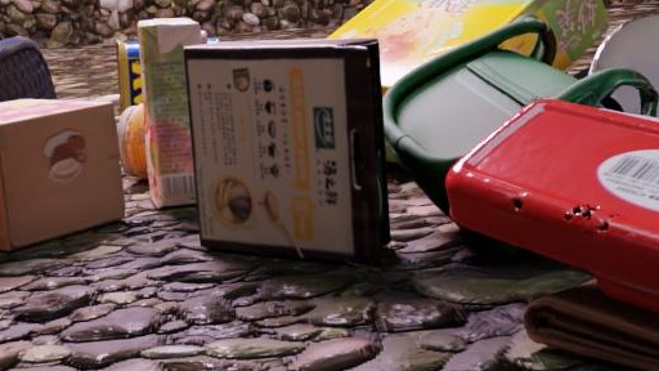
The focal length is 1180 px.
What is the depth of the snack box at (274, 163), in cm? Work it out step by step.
Edges: (289, 42), (291, 257)
Real size ≈ 11.4 cm
Apparent size = √((291 - 289)² + (257 - 42)²) = 215 px
Depth = focal length · real size / apparent size = 1180 · 11.4 / 215 = 62.6 cm
